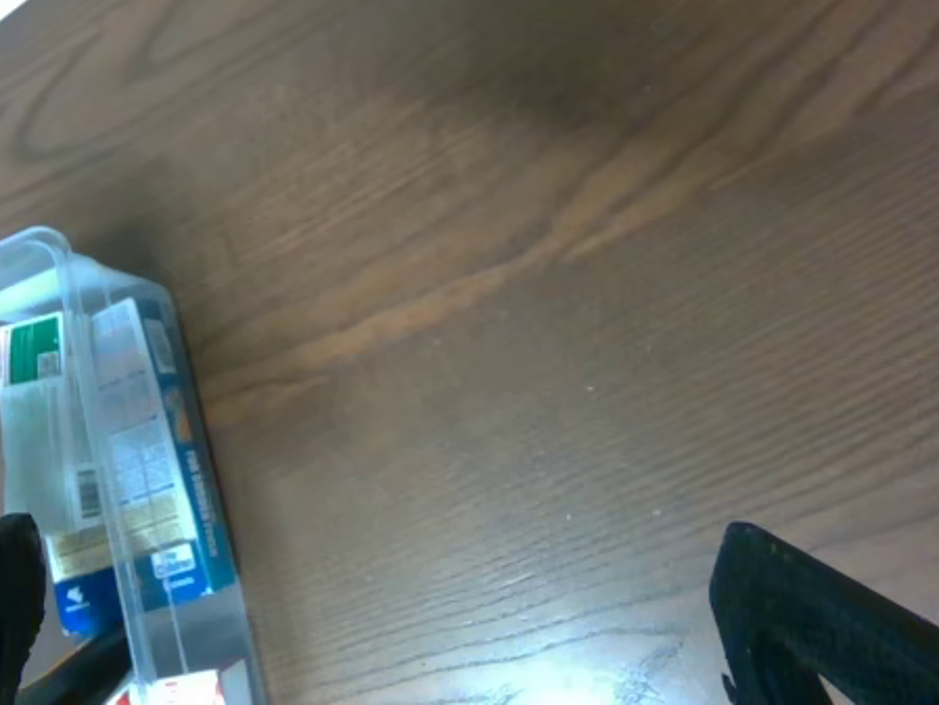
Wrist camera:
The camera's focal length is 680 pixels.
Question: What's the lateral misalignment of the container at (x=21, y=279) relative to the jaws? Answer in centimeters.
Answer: 19.8 centimeters to the left

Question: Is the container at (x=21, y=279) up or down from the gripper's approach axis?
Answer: down

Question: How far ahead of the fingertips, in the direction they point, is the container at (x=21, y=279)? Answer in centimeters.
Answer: 27.7 centimeters

